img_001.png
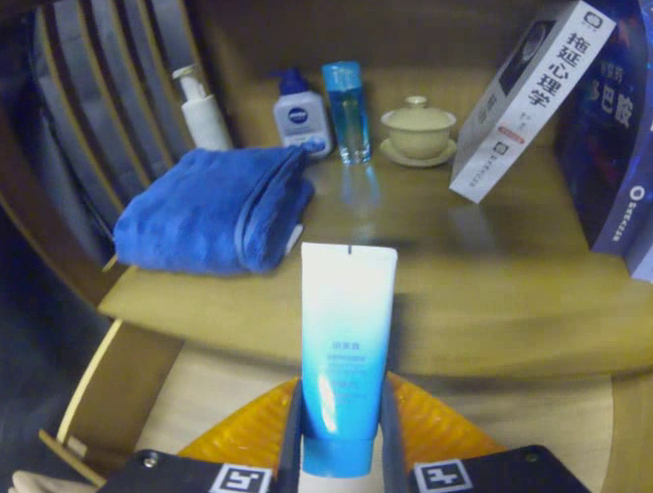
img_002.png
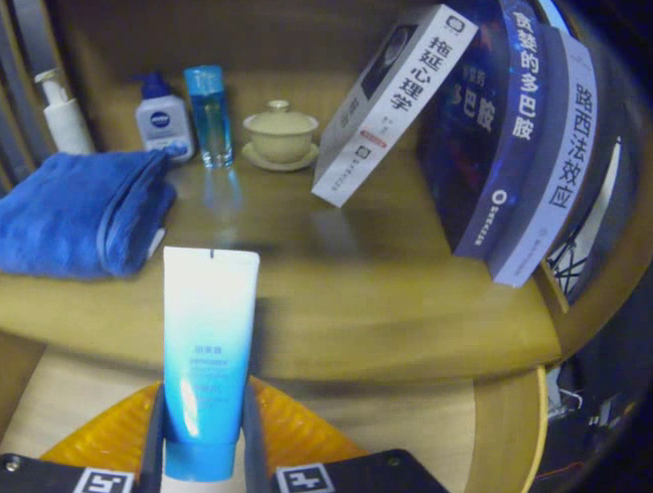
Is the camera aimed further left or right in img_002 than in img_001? right
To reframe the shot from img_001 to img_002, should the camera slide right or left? right
